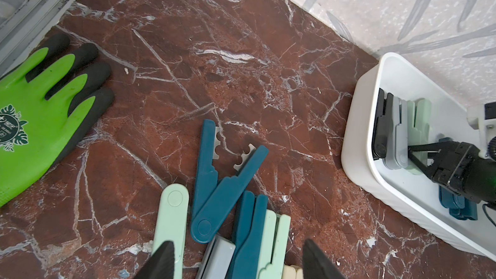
Input: How far does the green glove seen at (3,138) sit from the gripper fingertips? Measure in m. Answer in JSON.
Output: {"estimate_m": 0.260}
